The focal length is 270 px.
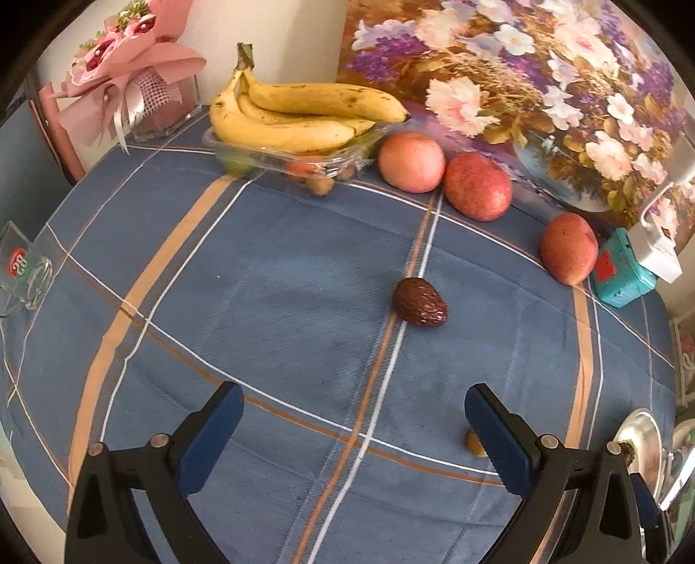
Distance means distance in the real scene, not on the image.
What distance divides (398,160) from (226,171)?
196 millimetres

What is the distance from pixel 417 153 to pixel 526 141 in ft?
0.46

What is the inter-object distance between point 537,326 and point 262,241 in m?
0.26

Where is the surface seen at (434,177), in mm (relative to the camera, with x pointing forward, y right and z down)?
(239, 83, -128)

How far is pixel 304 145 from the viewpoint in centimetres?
20.7

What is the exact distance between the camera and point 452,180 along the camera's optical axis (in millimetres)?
238

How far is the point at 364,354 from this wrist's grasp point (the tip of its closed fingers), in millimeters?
57

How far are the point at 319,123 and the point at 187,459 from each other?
0.26 metres

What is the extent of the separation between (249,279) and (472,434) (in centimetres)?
20.7

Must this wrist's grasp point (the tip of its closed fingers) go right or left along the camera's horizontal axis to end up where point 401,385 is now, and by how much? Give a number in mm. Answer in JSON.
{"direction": "right", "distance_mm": 35}

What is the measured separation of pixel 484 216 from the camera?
0.24 meters

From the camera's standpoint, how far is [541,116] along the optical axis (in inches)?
7.10

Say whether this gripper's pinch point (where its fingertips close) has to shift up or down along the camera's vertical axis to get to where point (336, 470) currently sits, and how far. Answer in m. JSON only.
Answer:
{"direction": "down", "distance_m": 0.075}

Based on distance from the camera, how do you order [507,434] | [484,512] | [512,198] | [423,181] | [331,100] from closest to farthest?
[507,434], [484,512], [331,100], [423,181], [512,198]

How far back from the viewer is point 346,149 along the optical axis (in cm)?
20.8

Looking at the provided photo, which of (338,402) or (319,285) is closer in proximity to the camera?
(338,402)

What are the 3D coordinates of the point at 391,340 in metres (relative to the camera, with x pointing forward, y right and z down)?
(0.192, 0.029, 0.026)

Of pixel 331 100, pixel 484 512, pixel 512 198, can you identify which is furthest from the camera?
pixel 512 198

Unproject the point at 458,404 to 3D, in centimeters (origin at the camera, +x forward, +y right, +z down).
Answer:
(17.5, 7.9, 7.4)

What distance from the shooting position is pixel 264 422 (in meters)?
0.16

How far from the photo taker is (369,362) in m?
0.18

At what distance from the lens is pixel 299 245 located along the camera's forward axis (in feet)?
0.72

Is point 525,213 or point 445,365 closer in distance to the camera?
point 445,365

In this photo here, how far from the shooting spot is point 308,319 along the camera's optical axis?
0.19 meters

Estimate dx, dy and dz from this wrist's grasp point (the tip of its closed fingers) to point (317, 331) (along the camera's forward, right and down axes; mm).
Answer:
(60, -24, -15)

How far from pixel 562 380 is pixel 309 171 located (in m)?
0.30

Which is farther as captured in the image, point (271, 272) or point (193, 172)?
point (193, 172)
